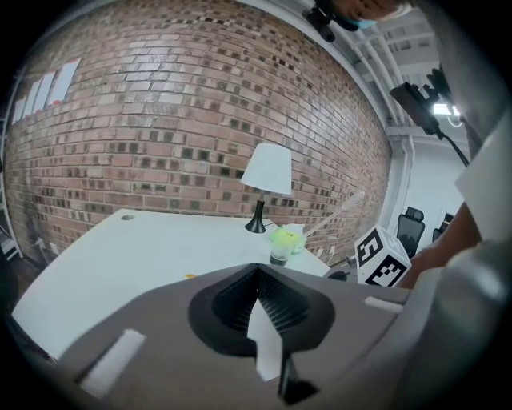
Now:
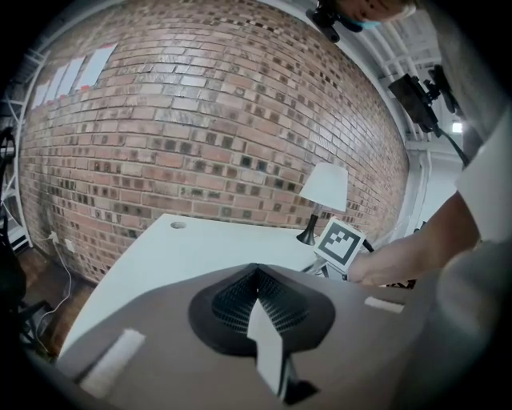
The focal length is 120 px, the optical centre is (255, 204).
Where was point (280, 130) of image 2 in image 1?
[221, 117]
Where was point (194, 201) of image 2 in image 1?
[144, 195]
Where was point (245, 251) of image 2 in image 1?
[174, 238]
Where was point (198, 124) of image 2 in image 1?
[142, 125]
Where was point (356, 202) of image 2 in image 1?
[326, 188]
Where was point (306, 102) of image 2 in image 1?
[253, 87]
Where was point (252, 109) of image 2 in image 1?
[191, 102]
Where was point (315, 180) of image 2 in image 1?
[254, 163]
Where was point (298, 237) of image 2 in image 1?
[246, 226]
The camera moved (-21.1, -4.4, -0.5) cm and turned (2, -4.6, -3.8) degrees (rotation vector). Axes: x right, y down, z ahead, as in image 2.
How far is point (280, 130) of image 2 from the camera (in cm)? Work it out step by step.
Match in image 1: (221, 117)
Lens distortion: too large to triangulate
Depth by eye ≈ 51.8 cm
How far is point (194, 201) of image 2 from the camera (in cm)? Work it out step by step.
Match in image 1: (144, 195)
Lens distortion: too large to triangulate
Depth by eye ≈ 49.3 cm
